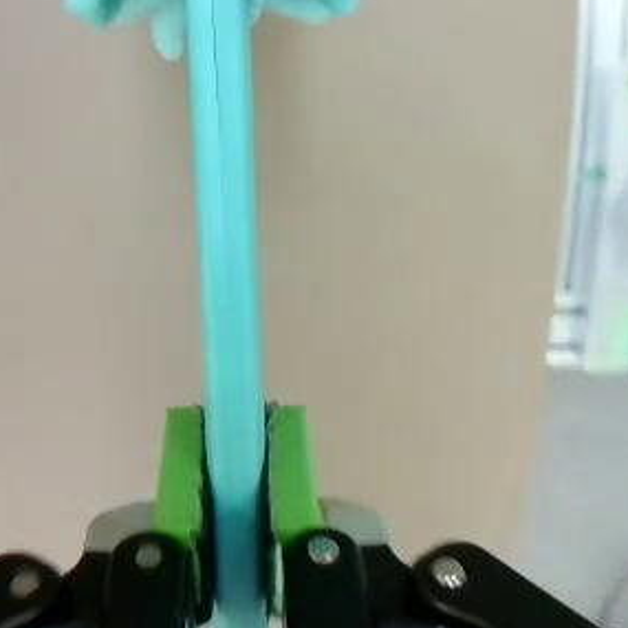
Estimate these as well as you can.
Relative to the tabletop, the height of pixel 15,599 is 32.3 cm.
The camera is 40.3 cm above the tabletop.
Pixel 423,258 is 0.0 cm above the tabletop.
